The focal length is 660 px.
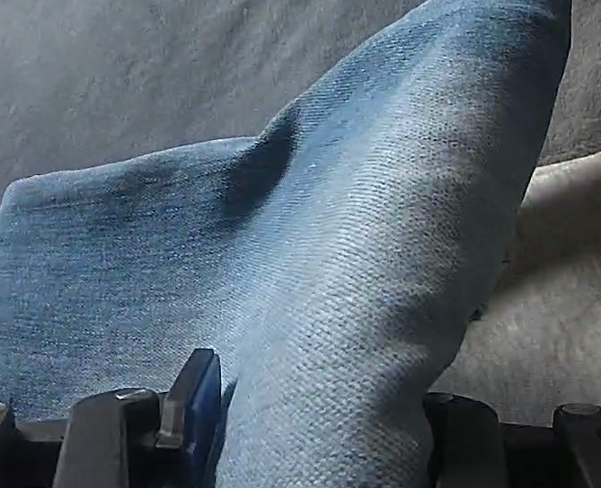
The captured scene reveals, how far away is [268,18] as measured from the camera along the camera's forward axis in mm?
439

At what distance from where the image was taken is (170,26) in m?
0.493

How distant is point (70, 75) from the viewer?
21.86 inches

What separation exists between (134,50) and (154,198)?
37.6cm

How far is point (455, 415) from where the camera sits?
91 mm

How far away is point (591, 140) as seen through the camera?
11.68 inches

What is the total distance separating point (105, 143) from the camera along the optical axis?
50.5 centimetres

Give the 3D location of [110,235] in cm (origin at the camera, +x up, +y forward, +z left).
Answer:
(0.2, 18.1, 5.3)

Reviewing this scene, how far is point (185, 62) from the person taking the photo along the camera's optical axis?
0.475 m

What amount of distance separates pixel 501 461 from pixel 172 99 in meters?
0.435

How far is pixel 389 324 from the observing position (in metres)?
0.093

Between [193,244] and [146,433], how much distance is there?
0.264 feet

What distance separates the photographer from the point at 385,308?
0.309 ft

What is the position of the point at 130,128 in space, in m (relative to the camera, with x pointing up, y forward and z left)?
(0.087, 0.492, 0.130)

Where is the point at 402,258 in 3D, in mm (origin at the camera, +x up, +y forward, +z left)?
(-2, 98, -15)
